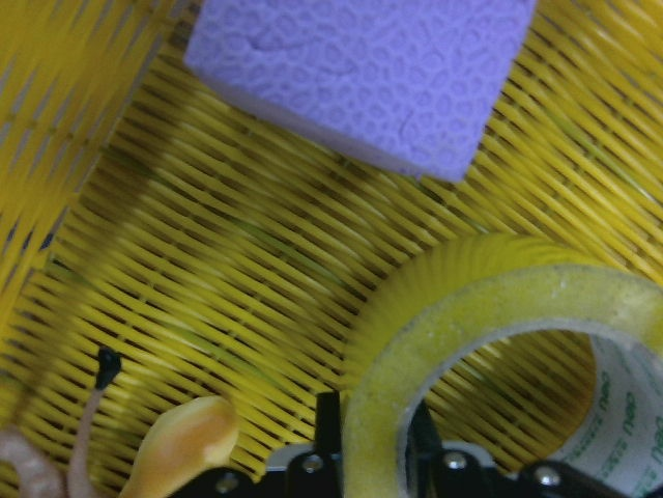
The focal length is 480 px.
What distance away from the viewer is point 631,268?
0.19 m

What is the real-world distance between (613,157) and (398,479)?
0.463ft

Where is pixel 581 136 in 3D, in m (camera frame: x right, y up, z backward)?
(0.092, 0.042, -0.179)

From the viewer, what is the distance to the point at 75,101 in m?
0.16

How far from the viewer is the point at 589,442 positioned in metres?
0.18

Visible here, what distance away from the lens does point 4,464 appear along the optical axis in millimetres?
186

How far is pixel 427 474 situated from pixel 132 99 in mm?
151

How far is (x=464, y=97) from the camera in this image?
114mm

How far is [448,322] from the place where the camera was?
0.12 metres

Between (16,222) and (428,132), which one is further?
(16,222)

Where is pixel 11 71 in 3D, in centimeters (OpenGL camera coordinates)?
(-10.3, 5.7, -15.3)

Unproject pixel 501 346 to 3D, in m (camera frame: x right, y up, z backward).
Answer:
(0.067, -0.039, -0.193)

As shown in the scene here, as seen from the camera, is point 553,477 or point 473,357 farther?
point 473,357

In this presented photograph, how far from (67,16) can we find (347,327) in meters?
0.14

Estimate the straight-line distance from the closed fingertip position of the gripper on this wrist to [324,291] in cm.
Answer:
5.1

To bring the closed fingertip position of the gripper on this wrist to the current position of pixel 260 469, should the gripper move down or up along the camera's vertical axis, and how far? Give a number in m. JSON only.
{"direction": "down", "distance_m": 0.033}

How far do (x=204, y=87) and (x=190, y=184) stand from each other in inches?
1.35

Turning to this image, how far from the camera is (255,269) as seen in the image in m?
0.18

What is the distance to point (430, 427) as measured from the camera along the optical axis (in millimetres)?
132

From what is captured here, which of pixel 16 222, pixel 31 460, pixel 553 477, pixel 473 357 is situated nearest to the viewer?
pixel 553 477

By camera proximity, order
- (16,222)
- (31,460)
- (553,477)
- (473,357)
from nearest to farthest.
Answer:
(553,477) → (31,460) → (16,222) → (473,357)

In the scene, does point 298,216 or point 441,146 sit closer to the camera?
point 441,146

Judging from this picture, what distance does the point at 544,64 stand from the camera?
0.17m

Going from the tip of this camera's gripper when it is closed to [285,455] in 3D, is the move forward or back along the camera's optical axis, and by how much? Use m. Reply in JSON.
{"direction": "back", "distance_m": 0.033}

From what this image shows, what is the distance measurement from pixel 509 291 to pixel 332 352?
8.8 cm

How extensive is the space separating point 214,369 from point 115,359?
40 millimetres

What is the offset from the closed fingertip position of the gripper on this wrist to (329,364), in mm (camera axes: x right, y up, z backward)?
(-13, 12, -31)
